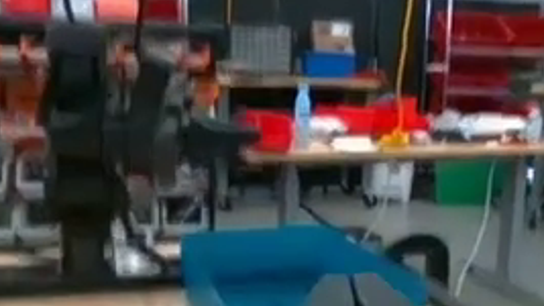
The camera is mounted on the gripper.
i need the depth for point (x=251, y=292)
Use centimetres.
73.0 cm
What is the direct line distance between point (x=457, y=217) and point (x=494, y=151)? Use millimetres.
1645 mm
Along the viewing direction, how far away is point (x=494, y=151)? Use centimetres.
264.6 cm
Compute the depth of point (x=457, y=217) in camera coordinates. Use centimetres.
420.9 cm
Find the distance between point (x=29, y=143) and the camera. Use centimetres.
217.3 cm
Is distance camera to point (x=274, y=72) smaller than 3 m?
no
